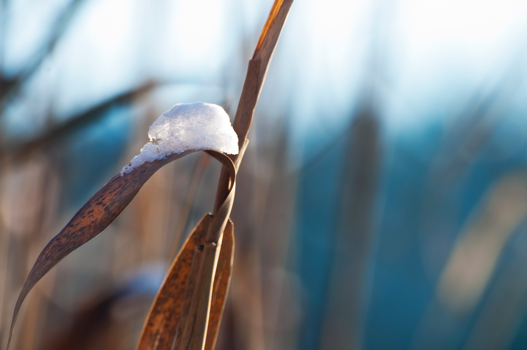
What's the range from the camera to the white snow cap (m)? Return JSON. Answer: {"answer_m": 0.134}
Let me know the length of the white snow cap. (Unit: m) Return JSON. Answer: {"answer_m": 0.043}
